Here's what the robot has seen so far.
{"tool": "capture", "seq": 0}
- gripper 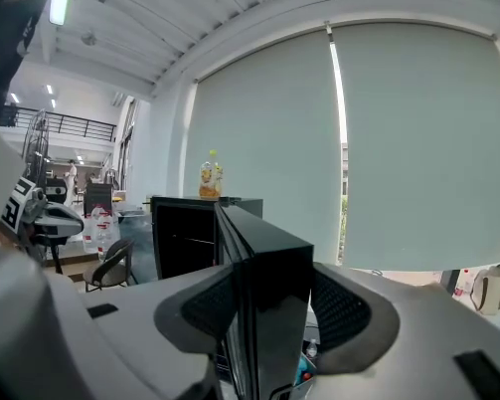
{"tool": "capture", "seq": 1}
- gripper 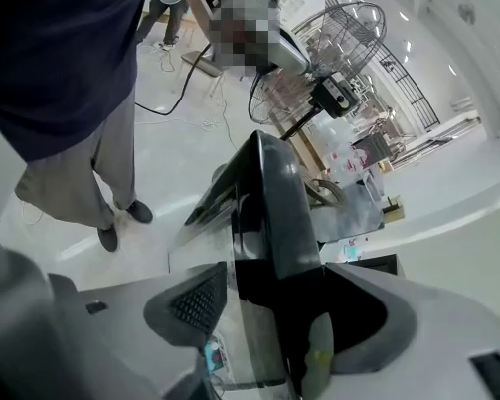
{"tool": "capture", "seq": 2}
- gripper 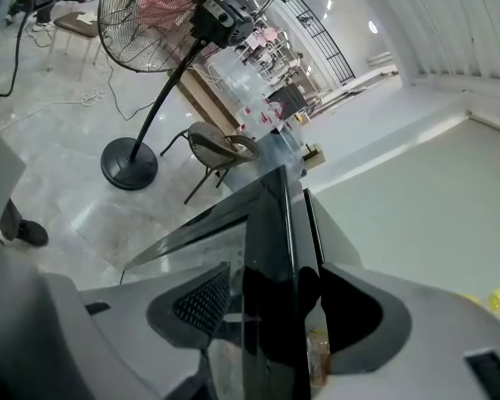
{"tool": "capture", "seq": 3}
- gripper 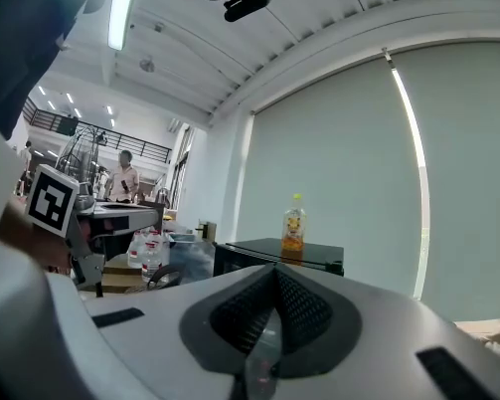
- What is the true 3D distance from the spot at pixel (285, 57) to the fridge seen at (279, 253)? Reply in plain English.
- As the crow flies, the spot at pixel (285, 57) to the fridge seen at (279, 253) is 1.887m.
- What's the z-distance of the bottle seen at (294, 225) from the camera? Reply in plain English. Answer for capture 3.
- In camera coordinates, the bottle seen at (294, 225) has a depth of 0.495m.
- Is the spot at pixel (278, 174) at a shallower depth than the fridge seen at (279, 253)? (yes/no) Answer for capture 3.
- no
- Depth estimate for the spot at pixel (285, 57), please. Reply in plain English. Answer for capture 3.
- Along the camera's viewing axis, the spot at pixel (285, 57) is 1.204m out.
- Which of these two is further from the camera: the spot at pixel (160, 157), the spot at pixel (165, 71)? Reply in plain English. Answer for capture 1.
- In terms of distance to the camera, between the spot at pixel (160, 157) and the spot at pixel (165, 71) the larger belongs to the spot at pixel (165, 71).
